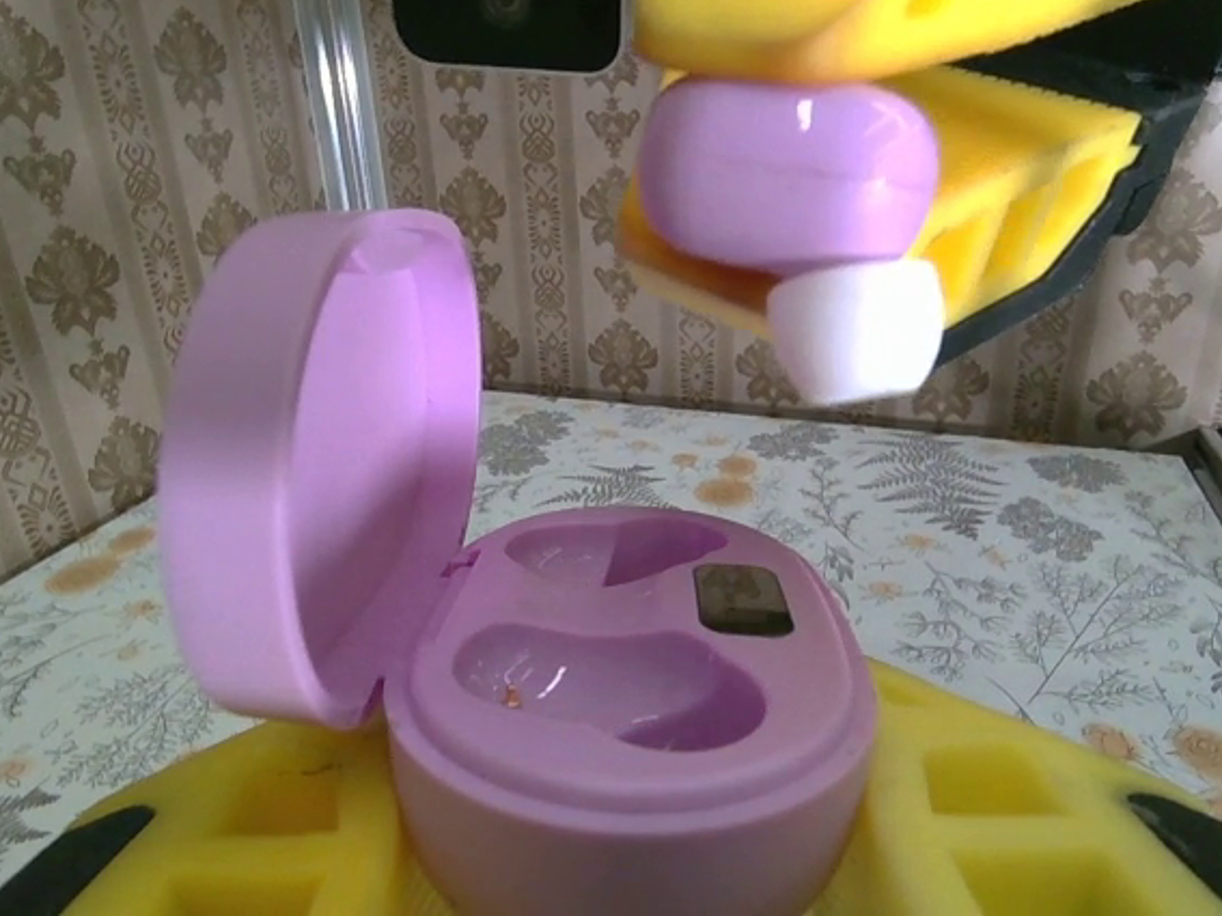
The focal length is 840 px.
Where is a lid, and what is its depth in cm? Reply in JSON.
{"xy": [324, 399], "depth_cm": 7.0}
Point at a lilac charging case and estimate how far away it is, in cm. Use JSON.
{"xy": [626, 699], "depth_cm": 6.5}
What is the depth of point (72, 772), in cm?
36.7
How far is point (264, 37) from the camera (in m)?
0.694
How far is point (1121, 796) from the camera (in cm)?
6.0
